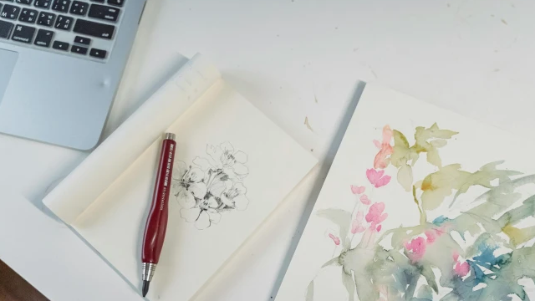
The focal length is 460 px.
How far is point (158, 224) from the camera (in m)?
0.469
